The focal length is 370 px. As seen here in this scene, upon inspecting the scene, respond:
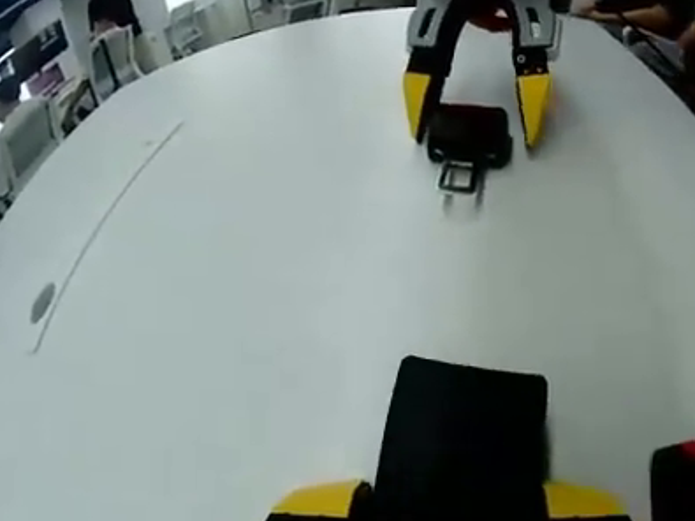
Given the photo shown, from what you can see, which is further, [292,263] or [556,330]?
[292,263]

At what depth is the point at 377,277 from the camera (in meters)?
0.181

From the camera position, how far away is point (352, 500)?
3.47 inches

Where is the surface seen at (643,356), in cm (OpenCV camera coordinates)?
(12.6, 4.0, 11.9)

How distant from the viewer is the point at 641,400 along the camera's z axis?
0.108 meters

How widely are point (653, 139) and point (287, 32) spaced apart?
2.085 feet

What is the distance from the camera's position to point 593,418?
111 millimetres

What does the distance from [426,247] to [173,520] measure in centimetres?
18.3

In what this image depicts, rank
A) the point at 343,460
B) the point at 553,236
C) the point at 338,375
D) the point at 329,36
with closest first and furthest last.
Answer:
1. the point at 343,460
2. the point at 338,375
3. the point at 553,236
4. the point at 329,36

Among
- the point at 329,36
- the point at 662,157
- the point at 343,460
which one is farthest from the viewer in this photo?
the point at 329,36

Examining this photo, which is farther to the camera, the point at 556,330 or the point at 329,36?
the point at 329,36

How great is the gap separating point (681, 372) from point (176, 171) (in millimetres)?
389

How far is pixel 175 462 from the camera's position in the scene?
14.2cm

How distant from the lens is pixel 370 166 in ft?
0.796

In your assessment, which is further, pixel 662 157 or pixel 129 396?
pixel 662 157

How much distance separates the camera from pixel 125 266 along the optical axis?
0.800 ft

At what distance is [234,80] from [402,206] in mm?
387

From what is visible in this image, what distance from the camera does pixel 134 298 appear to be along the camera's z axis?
21.8 centimetres

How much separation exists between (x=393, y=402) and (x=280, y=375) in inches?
2.59

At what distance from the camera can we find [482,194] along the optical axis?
0.203 m

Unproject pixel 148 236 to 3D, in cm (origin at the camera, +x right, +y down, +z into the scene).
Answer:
(-15.5, -2.2, 25.8)

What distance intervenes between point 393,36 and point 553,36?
0.332 m

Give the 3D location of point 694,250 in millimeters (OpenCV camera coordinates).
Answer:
(194, -12, 144)
